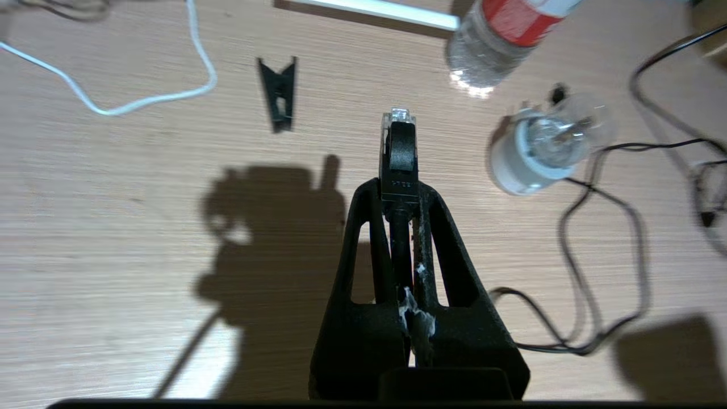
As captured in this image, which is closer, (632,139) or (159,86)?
(159,86)

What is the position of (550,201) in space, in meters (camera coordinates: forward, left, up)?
(0.377, -0.191, 0.009)

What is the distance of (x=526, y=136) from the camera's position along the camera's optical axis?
309 mm

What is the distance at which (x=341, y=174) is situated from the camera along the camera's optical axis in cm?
33.1

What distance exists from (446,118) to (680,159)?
31.6 cm

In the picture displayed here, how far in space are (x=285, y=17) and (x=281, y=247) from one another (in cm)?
24.2

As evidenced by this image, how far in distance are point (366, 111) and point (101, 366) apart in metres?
0.293

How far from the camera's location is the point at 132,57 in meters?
0.323

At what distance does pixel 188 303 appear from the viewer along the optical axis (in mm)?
264

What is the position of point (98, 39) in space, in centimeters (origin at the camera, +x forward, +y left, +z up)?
(32.0, 23.5, 15.0)

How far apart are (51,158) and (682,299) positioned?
1.917 feet

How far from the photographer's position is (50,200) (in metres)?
0.267

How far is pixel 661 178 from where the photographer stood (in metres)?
0.430

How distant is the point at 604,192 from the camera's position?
15.73 inches

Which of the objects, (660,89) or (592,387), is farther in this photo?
(660,89)

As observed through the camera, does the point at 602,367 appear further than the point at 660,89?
No

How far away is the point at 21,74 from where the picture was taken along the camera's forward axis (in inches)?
11.62

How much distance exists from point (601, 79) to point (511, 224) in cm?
27.3

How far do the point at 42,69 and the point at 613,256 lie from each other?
1.796 ft

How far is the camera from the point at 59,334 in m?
0.239

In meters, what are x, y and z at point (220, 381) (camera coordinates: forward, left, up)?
(0.251, 0.100, -0.118)
